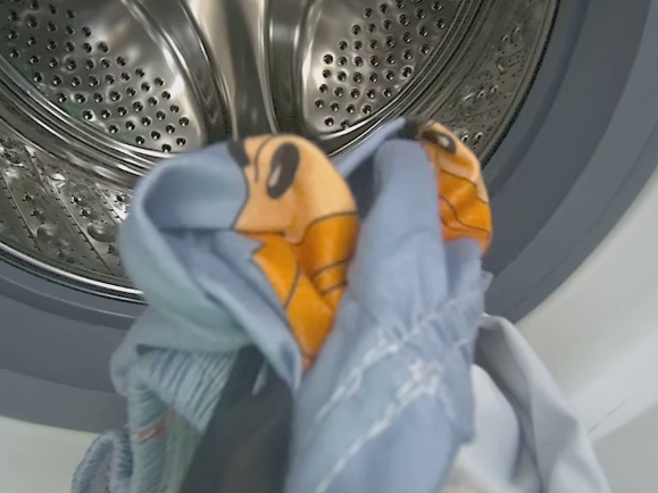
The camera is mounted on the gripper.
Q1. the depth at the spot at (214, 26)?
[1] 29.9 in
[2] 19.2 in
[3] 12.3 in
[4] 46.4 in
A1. [2]

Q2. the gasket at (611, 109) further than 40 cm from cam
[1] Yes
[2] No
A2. [2]

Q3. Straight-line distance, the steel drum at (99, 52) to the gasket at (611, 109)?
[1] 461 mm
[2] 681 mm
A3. [1]

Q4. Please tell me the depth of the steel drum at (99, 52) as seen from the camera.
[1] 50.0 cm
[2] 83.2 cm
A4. [1]

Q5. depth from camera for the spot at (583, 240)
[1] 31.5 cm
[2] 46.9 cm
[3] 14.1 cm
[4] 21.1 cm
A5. [4]

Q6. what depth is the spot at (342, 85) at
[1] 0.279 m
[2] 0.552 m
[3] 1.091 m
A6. [2]

